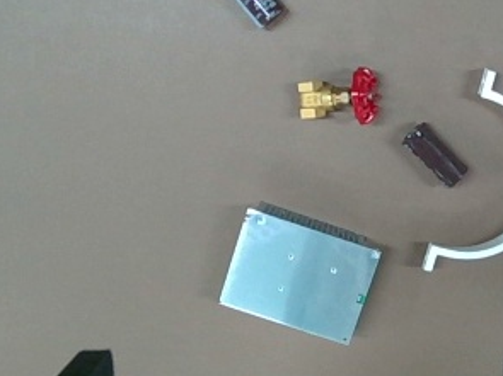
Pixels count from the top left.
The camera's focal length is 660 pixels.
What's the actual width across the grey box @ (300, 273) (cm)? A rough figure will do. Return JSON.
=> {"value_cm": 13}
